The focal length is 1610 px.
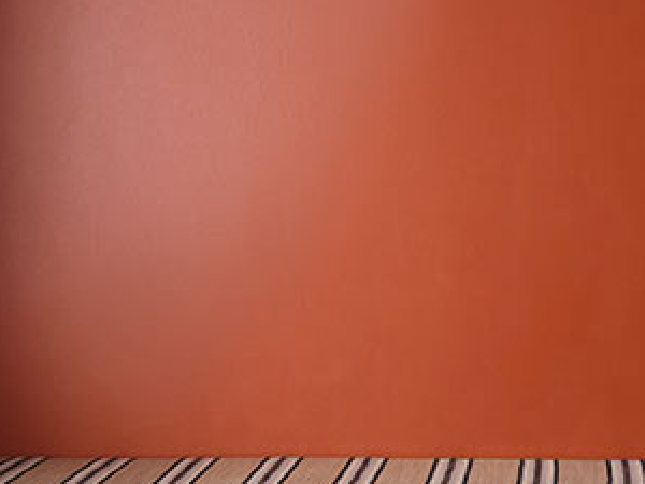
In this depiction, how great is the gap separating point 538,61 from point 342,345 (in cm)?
68

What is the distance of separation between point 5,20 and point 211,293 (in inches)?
26.8

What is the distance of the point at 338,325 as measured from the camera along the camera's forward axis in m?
3.20

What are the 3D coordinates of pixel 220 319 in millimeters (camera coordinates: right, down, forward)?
(-201, 152, 3232)

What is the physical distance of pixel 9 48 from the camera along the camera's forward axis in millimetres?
3247

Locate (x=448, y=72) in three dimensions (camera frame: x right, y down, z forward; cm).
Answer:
(25, -33, 314)

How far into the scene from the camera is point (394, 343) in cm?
319

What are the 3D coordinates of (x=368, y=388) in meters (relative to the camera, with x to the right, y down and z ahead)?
(0.09, 0.29, 3.20)

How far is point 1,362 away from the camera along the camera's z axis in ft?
10.8

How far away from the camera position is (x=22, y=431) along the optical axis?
3.30 meters

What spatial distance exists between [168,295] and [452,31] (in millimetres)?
768

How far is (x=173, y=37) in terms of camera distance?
3.20m

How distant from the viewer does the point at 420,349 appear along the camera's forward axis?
3181 mm

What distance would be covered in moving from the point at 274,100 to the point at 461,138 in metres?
0.38

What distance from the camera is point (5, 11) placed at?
10.6ft

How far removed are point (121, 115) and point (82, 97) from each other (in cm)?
8

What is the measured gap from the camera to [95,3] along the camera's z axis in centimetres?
321

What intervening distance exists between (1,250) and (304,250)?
0.61m
